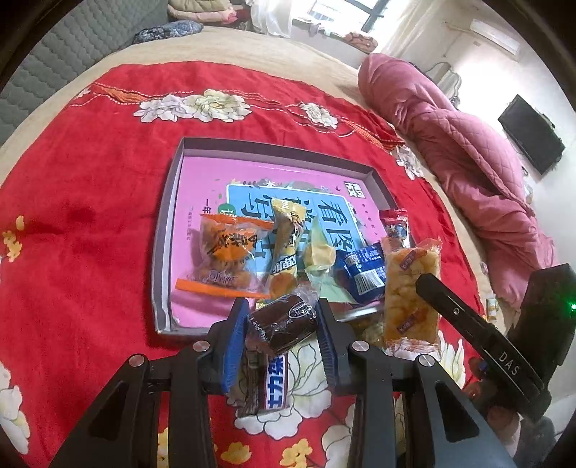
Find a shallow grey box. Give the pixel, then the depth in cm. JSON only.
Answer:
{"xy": [163, 230], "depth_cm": 17.2}

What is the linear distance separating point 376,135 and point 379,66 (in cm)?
39.5

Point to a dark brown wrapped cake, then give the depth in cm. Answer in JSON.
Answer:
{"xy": [284, 322], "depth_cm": 10.2}

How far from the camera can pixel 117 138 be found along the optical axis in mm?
219

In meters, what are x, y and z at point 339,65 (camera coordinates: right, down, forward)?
(0.358, -1.166, 1.040)

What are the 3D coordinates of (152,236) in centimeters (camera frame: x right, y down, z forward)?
(-12.4, -1.0, 18.4)

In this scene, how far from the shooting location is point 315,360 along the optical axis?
18.1cm

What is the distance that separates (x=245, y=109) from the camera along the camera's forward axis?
336mm

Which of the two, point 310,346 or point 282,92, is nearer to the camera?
point 310,346

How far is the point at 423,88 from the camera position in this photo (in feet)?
1.68

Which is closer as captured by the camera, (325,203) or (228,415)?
(228,415)

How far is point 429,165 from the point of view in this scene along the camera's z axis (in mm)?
608

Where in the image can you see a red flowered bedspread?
(90, 222)

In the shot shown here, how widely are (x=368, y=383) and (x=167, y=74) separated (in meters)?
0.59

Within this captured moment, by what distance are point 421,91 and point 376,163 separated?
0.48 meters

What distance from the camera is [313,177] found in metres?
0.31

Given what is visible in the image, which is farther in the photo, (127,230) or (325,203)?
(325,203)

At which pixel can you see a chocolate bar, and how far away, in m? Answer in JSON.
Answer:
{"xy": [273, 383], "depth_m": 0.138}

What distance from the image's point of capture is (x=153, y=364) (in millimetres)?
67

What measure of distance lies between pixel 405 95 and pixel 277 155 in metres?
0.63

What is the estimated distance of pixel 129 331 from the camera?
0.445 feet
